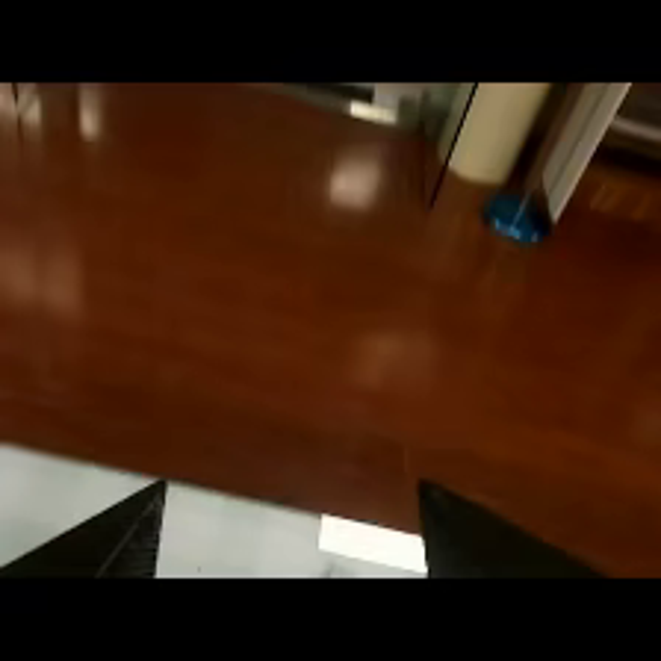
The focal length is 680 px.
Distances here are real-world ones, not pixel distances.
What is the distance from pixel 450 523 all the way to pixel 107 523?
84 mm

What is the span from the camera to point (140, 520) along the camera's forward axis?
16.7cm

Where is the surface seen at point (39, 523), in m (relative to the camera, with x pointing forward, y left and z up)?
(0.506, 0.184, -0.116)

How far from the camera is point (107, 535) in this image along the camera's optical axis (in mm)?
153

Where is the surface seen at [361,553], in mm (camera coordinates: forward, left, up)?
(545, -60, -149)

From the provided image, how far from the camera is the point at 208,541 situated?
52.6 centimetres

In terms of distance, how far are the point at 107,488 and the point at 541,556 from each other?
17.31 inches

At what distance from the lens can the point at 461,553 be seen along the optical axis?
16.3 cm

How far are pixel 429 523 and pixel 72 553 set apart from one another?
0.309 ft

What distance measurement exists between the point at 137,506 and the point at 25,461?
1.307 feet

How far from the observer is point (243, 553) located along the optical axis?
1.730ft

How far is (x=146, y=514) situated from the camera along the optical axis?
17.1 centimetres

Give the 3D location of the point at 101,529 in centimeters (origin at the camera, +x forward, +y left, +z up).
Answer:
(15.5, 4.2, -3.7)

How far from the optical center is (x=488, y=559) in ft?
0.486

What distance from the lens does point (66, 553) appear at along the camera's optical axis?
0.465 ft

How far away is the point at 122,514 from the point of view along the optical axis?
0.544 feet
